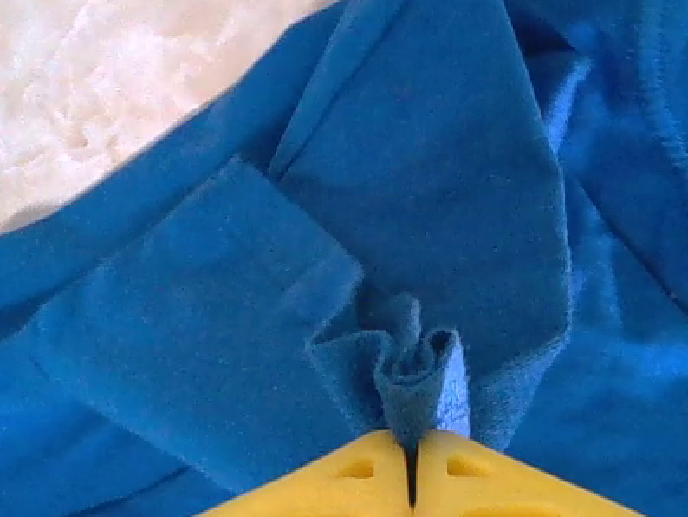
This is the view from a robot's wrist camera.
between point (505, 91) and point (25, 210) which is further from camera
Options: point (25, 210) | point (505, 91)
point (25, 210)
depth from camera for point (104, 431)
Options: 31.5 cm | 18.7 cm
31.5 cm
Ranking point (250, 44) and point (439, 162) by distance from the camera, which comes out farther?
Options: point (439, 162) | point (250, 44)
point (250, 44)
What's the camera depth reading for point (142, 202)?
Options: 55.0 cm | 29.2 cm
29.2 cm
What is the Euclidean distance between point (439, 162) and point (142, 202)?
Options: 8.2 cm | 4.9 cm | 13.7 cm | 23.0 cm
13.7 cm
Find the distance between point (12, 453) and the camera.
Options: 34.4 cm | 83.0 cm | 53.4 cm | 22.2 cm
34.4 cm
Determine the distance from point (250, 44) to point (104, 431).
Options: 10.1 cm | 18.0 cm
18.0 cm
